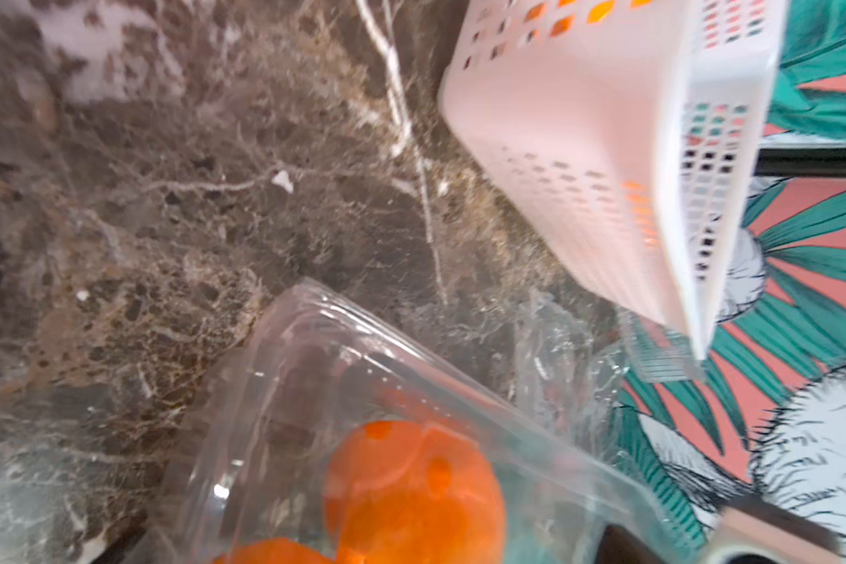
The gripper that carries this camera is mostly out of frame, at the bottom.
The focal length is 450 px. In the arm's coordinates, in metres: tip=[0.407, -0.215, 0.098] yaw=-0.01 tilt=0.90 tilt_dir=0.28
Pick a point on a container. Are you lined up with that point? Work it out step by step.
Container: pixel (328, 372)
Spot straight below the gripper: (183, 424)
Error right in the picture ≈ 0.062 m
Error up in the picture ≈ -0.002 m
Picture right, in the arm's axes = (cos(yaw), sin(yaw)) = (cos(-0.01), sin(-0.01)) = (1.000, -0.010)
Picture up, in the arm's axes = (-sin(yaw), cos(yaw)) = (0.010, 1.000)
Move = error right × picture right + error up × picture up = 0.062 × (1.000, -0.010) + (-0.002) × (0.010, 1.000) = (0.062, -0.003) m
New position = tip + move = (0.407, -0.215) + (0.062, -0.003) = (0.469, -0.218) m
Length of the move = √(0.062² + (-0.003)²) = 0.062 m
Lined up (within 0.02 m)? 0.062 ≥ 0.02, so no
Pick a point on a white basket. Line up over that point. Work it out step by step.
White basket: pixel (613, 68)
Spot straight below the gripper: (183, 424)
Error right in the picture ≈ 0.096 m
Error up in the picture ≈ 0.101 m
Picture right, in the arm's axes = (cos(yaw), sin(yaw)) = (cos(-0.01), sin(-0.01)) = (1.000, -0.010)
Picture up, in the arm's axes = (-sin(yaw), cos(yaw)) = (0.010, 1.000)
Move = error right × picture right + error up × picture up = 0.096 × (1.000, -0.010) + 0.101 × (0.010, 1.000) = (0.097, 0.100) m
New position = tip + move = (0.407, -0.215) + (0.097, 0.100) = (0.504, -0.115) m
Length of the move = √(0.097² + 0.100²) = 0.139 m
Lined up to begin with (within 0.02 m)? 0.139 ≥ 0.02, so no
